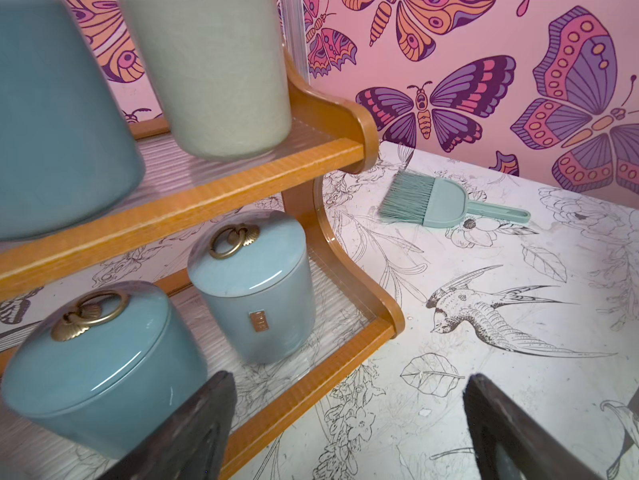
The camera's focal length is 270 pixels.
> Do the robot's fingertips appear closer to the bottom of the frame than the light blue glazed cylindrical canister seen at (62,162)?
yes
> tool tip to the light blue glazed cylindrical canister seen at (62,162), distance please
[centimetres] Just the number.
13.3
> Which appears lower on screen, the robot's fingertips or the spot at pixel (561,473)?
the spot at pixel (561,473)
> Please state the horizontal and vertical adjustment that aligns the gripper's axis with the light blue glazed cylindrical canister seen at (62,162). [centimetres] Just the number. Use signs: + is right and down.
-10.9, -6.5
